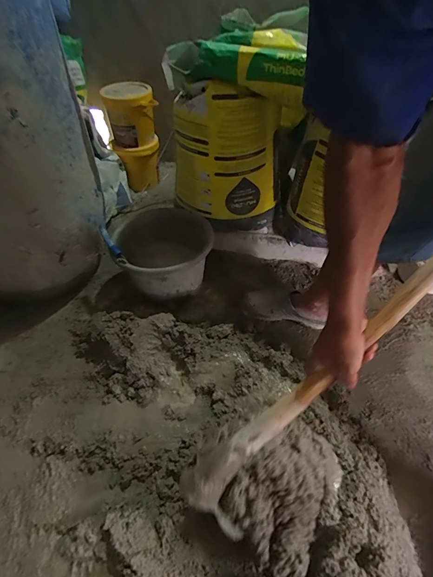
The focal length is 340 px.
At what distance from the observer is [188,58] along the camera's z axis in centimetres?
82.1

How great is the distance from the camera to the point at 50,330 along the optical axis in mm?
939

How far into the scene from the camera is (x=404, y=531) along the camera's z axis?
0.619m

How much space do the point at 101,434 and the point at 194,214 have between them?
2.075 feet

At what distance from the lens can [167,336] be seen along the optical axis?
0.852 m

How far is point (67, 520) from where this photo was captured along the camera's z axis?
639mm

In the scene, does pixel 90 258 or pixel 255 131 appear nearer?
pixel 255 131

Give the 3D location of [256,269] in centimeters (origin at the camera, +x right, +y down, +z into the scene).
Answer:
(13.7, -6.6, 114.3)

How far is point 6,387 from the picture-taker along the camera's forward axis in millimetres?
823

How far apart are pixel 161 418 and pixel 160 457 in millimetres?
88

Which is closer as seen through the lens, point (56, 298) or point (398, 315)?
point (398, 315)

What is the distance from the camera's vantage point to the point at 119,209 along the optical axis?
130.8cm

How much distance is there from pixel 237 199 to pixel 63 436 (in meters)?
0.730

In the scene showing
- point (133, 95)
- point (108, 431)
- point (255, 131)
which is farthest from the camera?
point (133, 95)

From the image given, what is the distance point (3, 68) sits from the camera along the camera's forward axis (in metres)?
0.638

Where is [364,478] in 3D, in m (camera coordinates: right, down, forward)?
(0.277, 0.354, 0.628)

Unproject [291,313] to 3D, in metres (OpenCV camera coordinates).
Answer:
(0.209, 0.069, 0.933)

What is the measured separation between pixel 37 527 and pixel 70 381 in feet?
0.959

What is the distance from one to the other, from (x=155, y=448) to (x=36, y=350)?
1.427 ft

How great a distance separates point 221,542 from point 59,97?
3.148 ft

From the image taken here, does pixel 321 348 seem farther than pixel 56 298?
No

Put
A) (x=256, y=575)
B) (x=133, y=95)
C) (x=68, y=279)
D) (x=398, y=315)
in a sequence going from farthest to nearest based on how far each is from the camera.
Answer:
(x=133, y=95)
(x=68, y=279)
(x=256, y=575)
(x=398, y=315)

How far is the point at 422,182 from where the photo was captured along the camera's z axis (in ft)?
1.786
